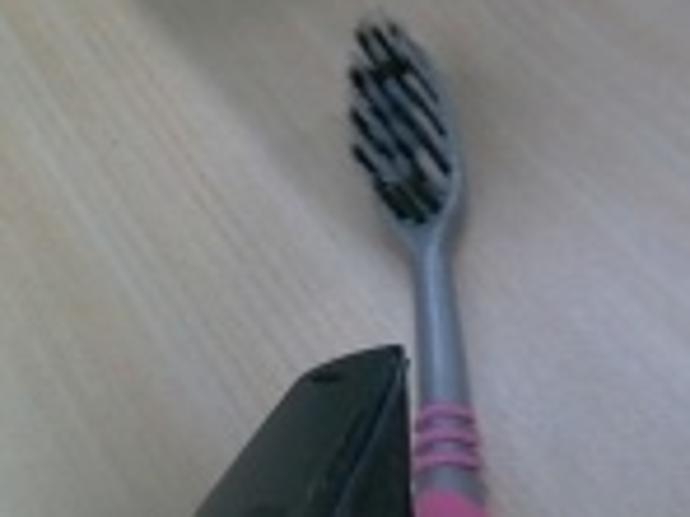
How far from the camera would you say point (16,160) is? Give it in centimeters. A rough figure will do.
Approximately 18 cm.
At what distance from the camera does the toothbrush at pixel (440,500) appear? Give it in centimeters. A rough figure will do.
Approximately 13 cm.
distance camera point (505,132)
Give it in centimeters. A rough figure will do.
Approximately 15 cm.
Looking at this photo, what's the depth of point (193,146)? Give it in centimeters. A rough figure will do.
Approximately 17 cm.
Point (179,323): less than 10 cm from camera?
No.
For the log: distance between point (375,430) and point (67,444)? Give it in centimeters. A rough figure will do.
Approximately 8 cm.
